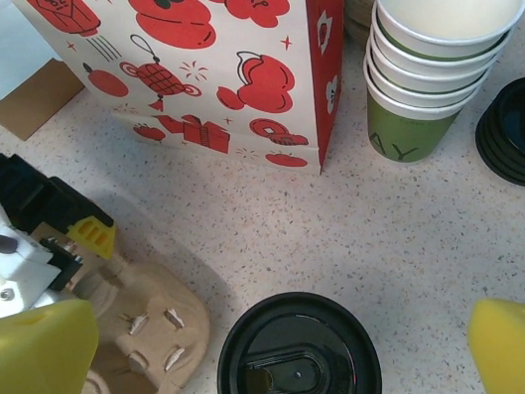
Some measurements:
**Question:** To separate the cup from the gripper, is it good advice to move the cup toward the camera image's right? Return JSON.
**Answer:** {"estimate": "yes"}

**Question:** In the picture, is moving to the cup from the centre a move towards or away from the right edge? Return JSON.
**Answer:** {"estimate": "towards"}

